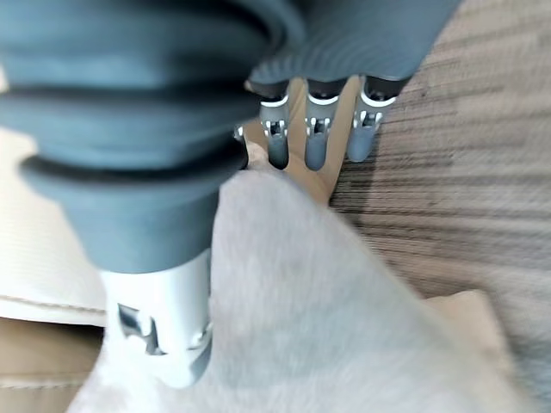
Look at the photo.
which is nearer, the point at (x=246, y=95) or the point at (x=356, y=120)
point at (x=246, y=95)
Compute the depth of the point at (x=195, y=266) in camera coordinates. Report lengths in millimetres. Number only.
72
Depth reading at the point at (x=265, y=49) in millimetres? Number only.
61
